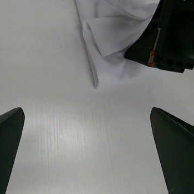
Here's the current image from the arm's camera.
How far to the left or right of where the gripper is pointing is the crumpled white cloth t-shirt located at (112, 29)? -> right 5.2 cm
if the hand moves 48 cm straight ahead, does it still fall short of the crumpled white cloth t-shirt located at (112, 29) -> nope
